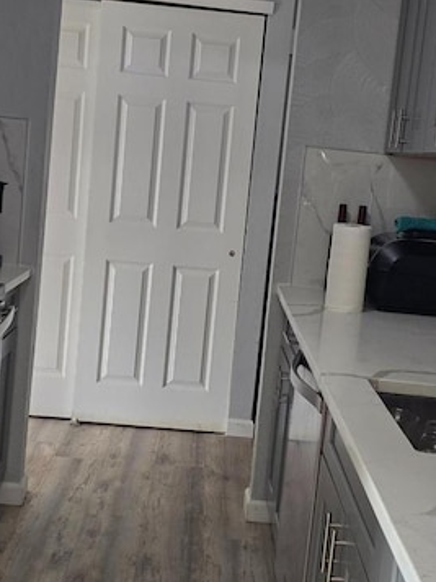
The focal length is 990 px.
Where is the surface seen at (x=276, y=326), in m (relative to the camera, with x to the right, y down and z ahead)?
(0.22, 0.13, 3.77)

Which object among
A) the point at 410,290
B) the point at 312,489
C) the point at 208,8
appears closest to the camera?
the point at 312,489

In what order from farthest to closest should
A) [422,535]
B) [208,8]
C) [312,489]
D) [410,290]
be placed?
[208,8], [410,290], [312,489], [422,535]

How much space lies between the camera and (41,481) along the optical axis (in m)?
3.99

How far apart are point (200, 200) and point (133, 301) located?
58cm

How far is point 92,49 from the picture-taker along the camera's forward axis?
14.8ft

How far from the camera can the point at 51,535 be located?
347cm

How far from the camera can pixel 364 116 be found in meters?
3.60

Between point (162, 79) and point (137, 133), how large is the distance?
273mm

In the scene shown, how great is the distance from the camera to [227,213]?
4.63 metres

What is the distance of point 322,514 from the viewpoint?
2285mm

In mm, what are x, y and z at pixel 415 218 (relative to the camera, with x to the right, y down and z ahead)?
(717, -265, 3562)

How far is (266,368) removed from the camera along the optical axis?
12.1ft

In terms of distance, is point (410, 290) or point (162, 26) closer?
point (410, 290)

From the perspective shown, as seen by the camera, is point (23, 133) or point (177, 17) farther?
point (177, 17)

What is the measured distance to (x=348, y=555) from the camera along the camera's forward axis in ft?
6.36

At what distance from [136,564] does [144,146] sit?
2020 mm

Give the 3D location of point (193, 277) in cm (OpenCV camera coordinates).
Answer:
(-11, -7, 468)

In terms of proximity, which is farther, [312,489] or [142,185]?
[142,185]

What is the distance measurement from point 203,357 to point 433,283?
165 centimetres

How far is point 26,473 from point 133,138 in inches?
61.9

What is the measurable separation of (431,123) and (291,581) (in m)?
1.38

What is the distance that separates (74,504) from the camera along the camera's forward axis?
3769 mm
